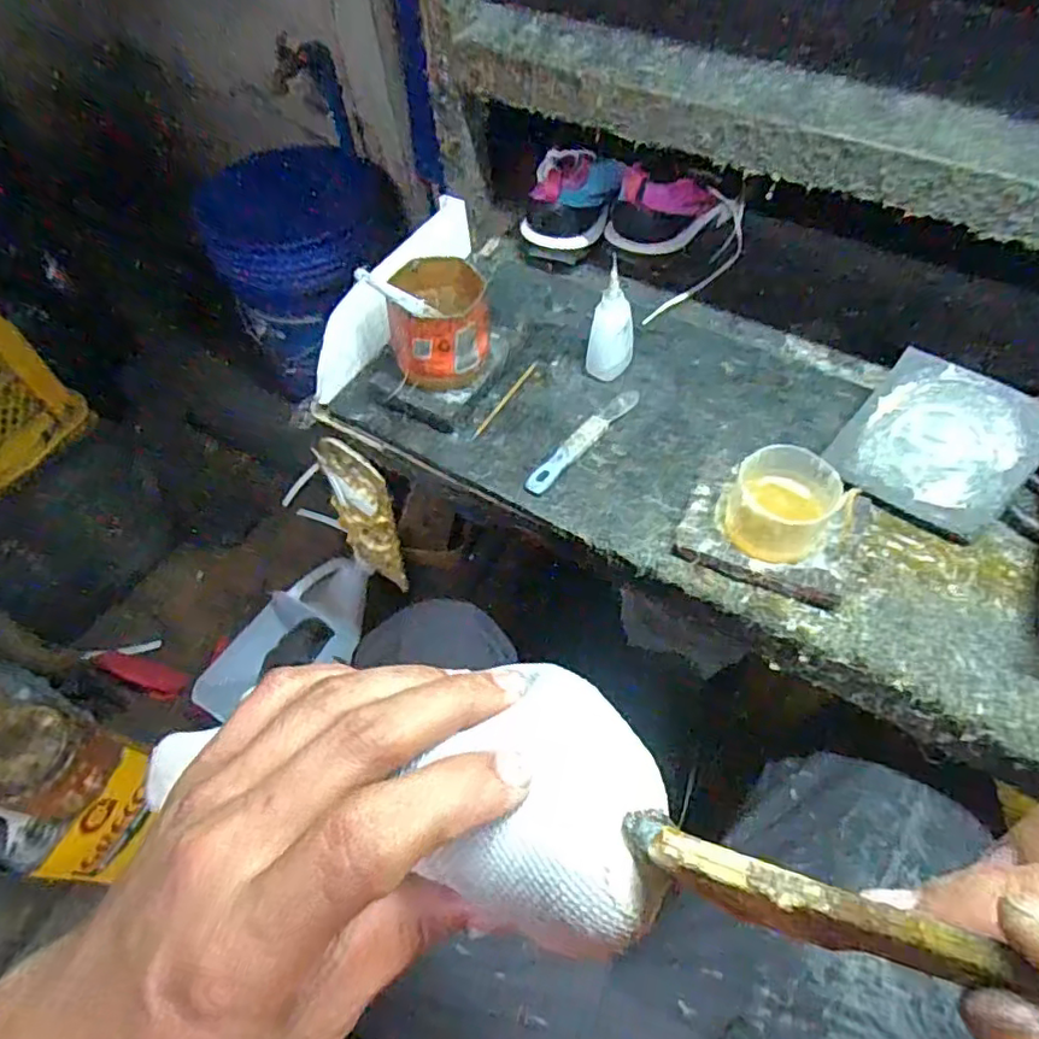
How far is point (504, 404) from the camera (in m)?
0.57
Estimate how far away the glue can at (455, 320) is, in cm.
56.6
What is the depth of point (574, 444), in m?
0.55
